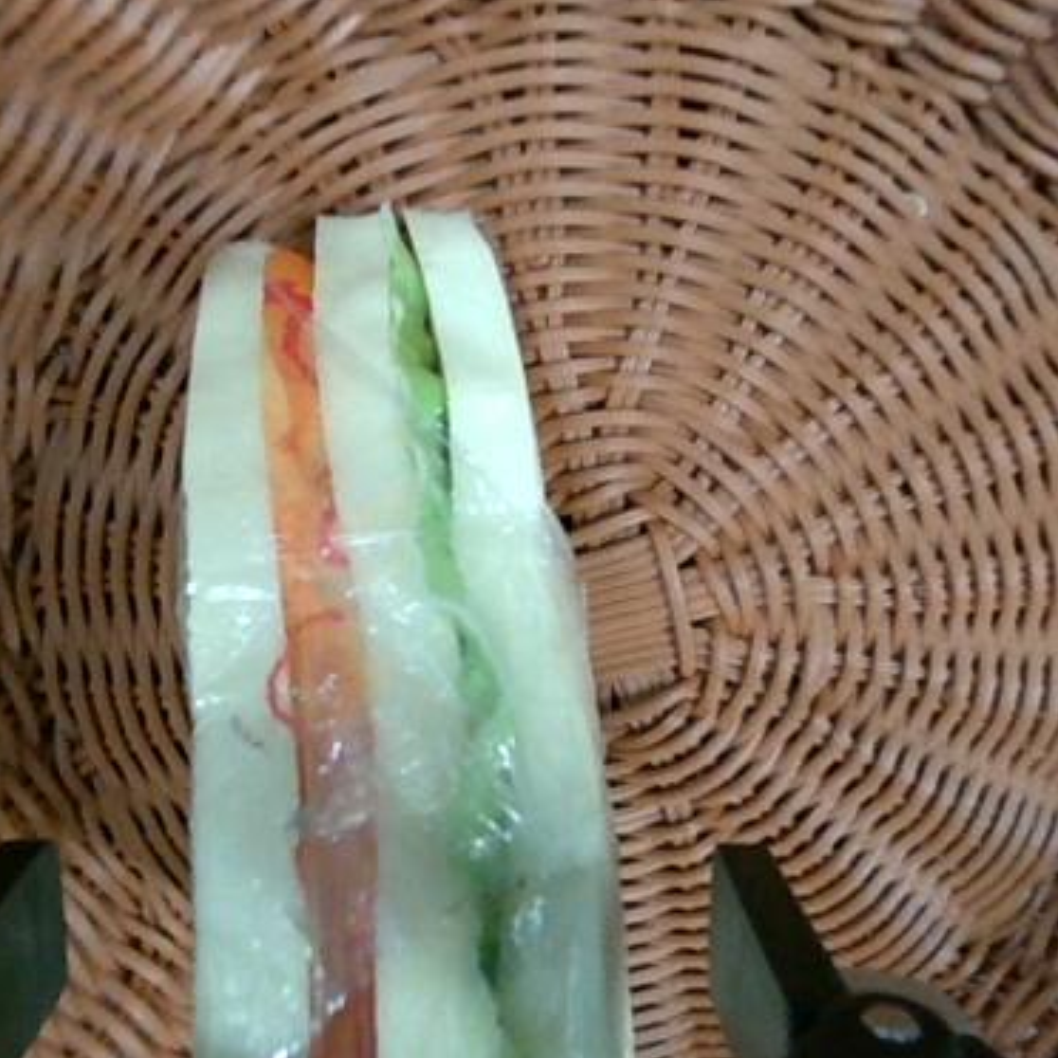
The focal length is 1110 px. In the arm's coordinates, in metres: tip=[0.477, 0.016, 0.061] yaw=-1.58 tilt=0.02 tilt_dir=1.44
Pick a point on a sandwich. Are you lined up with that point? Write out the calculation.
Sandwich: at (388, 752)
Going straight down, the gripper lands at: (395, 860)
Offset right in the image ≈ 0.002 m
Offset up in the image ≈ 0.029 m
Image right, in the arm's axes = (cos(yaw), sin(yaw)) = (cos(-1.58), sin(-1.58)) = (-0.009, -1.000)
Image up, in the arm's axes = (-sin(yaw), cos(yaw)) = (1.000, -0.009)
Move = offset right · image right + offset up · image up = 0.002 · (-0.009, -1.000) + 0.029 · (1.000, -0.009) = (0.029, -0.002) m
New position = tip + move = (0.477, 0.016) + (0.029, -0.002) = (0.506, 0.014) m
Distance to move = √(0.029² + (-0.002)²) = 0.029 m
Lined up (within 0.02 m)? 0.029 ≥ 0.02, so no
